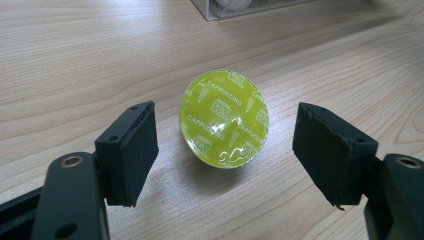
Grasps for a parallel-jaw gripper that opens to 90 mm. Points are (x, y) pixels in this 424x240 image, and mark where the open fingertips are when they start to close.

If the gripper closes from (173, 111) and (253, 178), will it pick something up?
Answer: Yes

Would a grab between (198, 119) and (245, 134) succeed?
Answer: No

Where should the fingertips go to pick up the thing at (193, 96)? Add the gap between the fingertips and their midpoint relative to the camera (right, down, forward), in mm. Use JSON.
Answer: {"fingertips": [[166, 112], [274, 157]], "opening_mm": 72, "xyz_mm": [4, 9, 134]}

